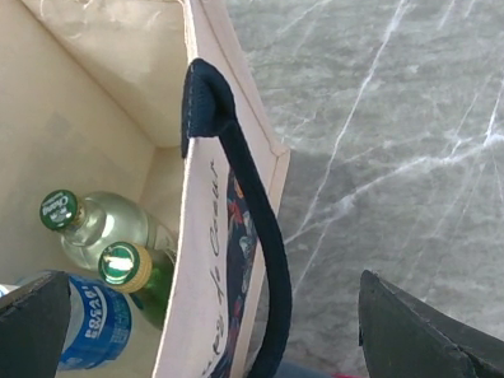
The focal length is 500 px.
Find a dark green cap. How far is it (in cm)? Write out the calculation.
Location: (59, 206)
Edges: (59, 190), (59, 229)
Span in the image = 229 − 190 = 39 px
Actual span ≈ 2.6 cm
Depth = focal length × actual span / span in the image = 500 × 2.6 / 39 = 33.3 cm
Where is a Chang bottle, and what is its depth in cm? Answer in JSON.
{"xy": [89, 222], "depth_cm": 33.1}
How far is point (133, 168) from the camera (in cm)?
47.2
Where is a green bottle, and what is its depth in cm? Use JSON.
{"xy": [135, 270], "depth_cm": 27.4}
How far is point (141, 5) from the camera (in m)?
0.271
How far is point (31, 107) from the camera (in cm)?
34.0
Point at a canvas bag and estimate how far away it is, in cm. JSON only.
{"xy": [84, 33], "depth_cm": 31.1}
